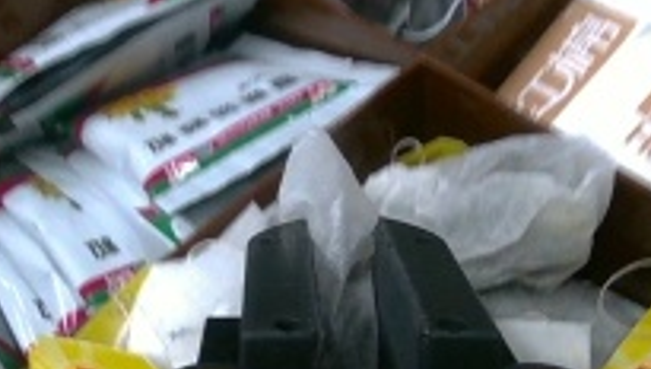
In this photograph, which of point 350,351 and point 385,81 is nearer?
point 350,351

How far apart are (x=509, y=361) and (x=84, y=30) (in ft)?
0.499

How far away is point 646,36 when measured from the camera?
0.177m

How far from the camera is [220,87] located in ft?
0.598

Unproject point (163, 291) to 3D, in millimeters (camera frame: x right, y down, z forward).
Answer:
(-31, 20, 127)

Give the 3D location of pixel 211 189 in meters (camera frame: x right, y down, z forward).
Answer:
(-0.025, 0.001, 0.148)

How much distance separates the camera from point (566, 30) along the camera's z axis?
0.189 metres

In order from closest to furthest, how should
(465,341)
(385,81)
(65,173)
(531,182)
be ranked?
(465,341)
(531,182)
(385,81)
(65,173)

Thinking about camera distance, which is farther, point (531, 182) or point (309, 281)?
point (531, 182)

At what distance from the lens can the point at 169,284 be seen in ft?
0.414

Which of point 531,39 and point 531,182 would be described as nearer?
point 531,182

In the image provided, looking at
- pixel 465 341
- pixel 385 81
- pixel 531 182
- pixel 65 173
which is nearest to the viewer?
pixel 465 341

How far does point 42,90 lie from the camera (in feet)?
0.574

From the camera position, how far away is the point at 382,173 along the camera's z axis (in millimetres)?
161

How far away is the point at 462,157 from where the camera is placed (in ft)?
0.499

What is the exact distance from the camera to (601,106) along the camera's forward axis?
17.2cm

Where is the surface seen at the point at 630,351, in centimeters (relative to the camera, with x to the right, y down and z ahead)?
(6.0, 3.3, 13.8)

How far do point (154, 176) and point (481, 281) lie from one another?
74 mm

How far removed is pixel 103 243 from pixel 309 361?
0.103 meters

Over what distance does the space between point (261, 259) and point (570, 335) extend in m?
0.073

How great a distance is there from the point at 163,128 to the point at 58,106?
0.116 ft

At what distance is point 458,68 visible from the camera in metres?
0.178

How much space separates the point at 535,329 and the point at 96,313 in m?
0.088
